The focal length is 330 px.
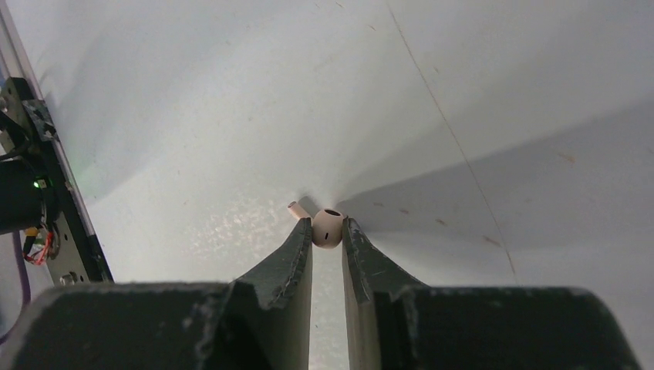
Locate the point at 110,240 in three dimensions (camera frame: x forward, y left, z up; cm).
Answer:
(27.8, 18.5, -4.6)

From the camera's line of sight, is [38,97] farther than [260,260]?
Yes

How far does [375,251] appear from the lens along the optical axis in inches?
4.00

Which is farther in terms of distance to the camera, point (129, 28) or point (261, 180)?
point (129, 28)

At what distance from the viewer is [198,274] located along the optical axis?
0.726 feet

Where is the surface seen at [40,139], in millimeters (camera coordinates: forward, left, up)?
(287, 253, 42)

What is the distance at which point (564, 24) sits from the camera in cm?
9.9

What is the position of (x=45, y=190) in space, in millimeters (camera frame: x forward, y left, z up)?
(285, 247, -4)

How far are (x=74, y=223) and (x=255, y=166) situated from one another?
226mm

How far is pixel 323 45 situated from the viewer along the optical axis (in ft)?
0.465

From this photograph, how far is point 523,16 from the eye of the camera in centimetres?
10.4

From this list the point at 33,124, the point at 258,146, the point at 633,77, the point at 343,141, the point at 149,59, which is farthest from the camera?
the point at 33,124

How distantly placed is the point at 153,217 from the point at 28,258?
0.643 ft

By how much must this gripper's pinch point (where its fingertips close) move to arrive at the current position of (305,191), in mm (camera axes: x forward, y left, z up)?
(13, 11, 15)

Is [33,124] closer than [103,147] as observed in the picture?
No

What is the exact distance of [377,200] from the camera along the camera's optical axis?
0.143 m

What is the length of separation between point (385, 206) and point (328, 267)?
4.6 cm

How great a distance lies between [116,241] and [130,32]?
0.541 feet

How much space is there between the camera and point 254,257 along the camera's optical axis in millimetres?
190

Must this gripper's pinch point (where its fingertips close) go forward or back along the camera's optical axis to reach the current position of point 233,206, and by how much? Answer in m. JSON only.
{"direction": "forward", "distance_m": 0.042}

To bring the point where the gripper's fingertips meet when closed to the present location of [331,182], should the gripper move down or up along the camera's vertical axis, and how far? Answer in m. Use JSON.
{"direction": "up", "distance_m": 0.019}

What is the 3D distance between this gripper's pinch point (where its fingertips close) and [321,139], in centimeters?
3.9

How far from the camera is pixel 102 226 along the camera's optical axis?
0.918ft

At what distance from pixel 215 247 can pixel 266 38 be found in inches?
4.97

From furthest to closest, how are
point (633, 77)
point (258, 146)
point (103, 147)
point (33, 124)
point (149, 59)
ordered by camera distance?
point (33, 124) → point (103, 147) → point (149, 59) → point (258, 146) → point (633, 77)

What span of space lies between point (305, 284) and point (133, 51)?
20.5cm

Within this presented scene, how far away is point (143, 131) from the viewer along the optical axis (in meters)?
0.223
